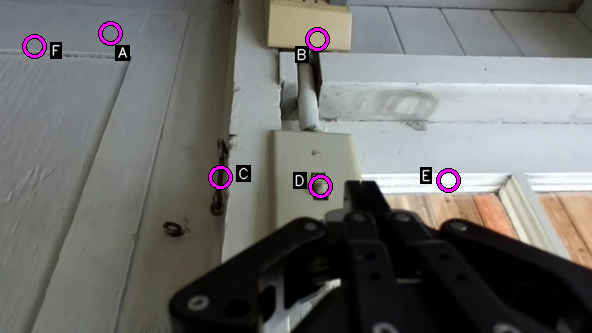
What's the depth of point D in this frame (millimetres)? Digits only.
237
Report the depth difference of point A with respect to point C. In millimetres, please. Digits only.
164
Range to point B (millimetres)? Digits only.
340
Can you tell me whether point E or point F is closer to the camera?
point E
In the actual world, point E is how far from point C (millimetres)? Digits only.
219
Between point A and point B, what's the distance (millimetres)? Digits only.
271
